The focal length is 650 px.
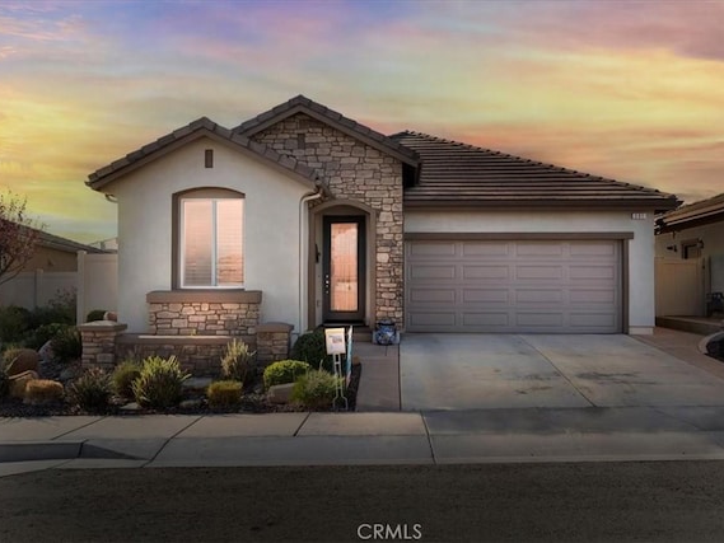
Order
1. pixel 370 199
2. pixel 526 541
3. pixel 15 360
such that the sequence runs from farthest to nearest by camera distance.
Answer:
1. pixel 370 199
2. pixel 15 360
3. pixel 526 541

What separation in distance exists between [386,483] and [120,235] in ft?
29.5

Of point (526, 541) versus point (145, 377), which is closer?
point (526, 541)

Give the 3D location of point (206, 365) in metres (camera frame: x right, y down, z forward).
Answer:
(-2.91, 1.77, 12.16)

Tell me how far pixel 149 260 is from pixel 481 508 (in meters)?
9.37

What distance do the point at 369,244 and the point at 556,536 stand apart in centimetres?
1053

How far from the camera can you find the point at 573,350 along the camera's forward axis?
540 inches

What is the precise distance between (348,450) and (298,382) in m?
2.52

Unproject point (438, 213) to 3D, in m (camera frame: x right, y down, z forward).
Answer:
(1.91, -1.46, 16.12)

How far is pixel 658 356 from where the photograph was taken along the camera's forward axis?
13115 millimetres

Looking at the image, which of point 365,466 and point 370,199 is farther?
point 370,199

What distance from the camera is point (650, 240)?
1595cm

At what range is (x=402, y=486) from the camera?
244 inches

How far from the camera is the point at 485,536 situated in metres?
4.98

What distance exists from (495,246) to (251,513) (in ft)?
38.8

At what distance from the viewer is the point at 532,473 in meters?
6.61

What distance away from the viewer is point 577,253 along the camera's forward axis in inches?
639

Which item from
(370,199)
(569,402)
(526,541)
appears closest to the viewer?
(526,541)

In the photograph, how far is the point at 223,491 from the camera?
20.3 ft

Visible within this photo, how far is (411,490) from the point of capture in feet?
20.0

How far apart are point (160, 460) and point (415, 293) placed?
9657 mm

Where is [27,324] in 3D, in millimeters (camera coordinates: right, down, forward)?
(-9352, 1493, 18165)
